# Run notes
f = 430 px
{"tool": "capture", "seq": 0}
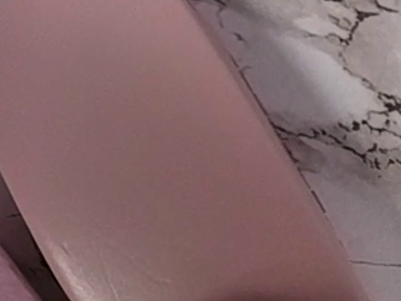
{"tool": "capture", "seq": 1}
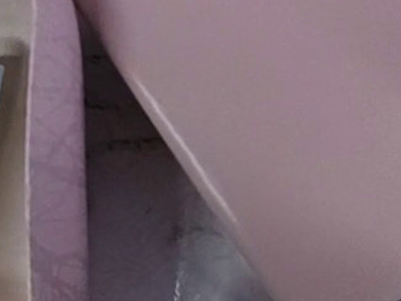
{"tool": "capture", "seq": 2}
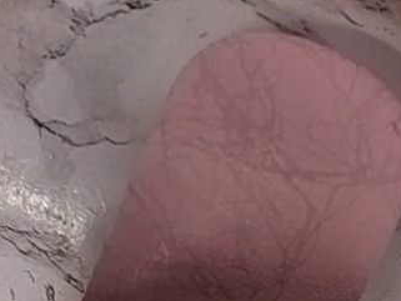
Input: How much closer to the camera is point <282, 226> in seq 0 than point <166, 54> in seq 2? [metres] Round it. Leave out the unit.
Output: 0.02
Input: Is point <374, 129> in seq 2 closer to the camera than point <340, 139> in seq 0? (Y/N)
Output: Y
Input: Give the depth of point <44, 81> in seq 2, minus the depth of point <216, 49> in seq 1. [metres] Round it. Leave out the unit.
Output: 0.05
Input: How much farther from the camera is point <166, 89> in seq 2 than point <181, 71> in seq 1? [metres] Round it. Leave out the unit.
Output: 0.04
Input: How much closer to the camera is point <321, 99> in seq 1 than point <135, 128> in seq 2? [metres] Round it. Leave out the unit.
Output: 0.05
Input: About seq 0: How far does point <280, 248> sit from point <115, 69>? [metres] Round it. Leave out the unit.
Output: 0.06
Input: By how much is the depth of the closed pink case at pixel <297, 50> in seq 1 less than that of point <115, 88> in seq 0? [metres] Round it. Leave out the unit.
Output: 0.03
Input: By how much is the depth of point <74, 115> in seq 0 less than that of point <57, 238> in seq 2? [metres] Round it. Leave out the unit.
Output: 0.02
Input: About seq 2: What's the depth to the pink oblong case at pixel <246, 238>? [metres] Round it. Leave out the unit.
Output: 0.09
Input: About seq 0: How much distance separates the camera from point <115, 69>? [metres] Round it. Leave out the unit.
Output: 0.11
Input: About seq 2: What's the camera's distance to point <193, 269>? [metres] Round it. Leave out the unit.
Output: 0.09
